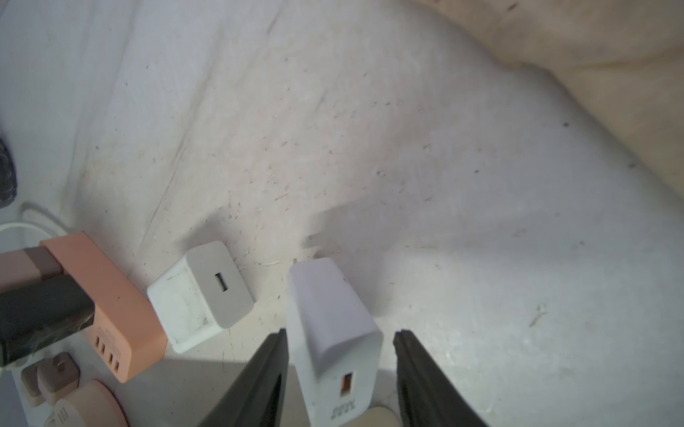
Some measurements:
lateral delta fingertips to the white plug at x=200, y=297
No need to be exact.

From here, 4 in to the left.

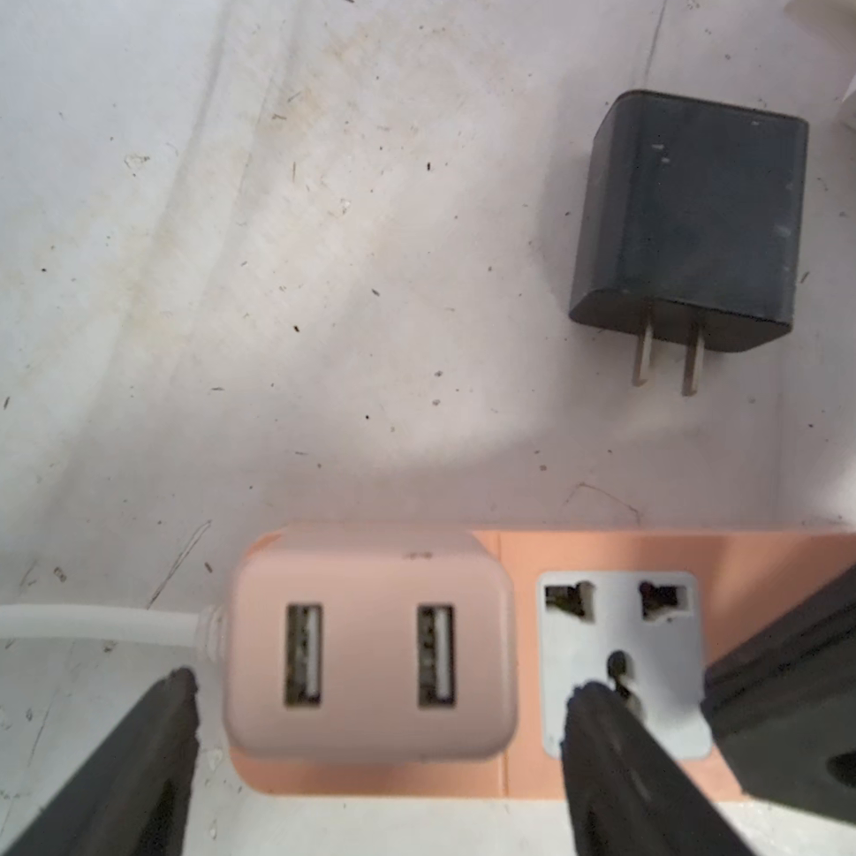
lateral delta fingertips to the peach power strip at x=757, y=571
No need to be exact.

From here, 3 in to the right.

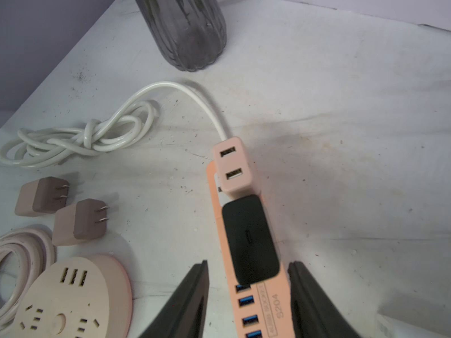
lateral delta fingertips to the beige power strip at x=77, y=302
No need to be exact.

From here, 6 in to the left.

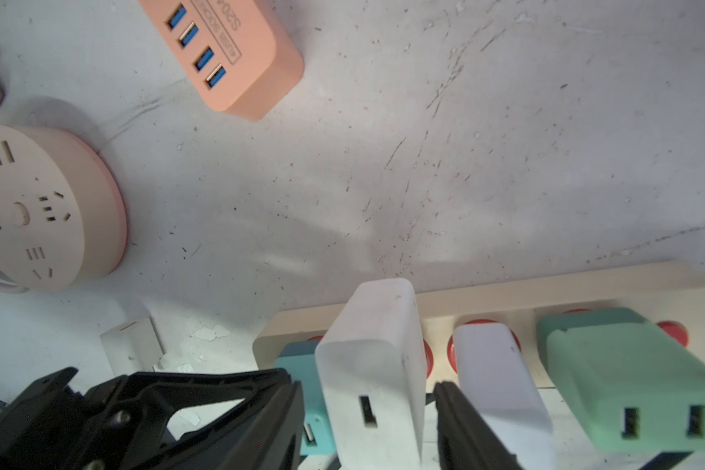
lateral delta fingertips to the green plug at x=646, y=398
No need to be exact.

From here, 4 in to the right.

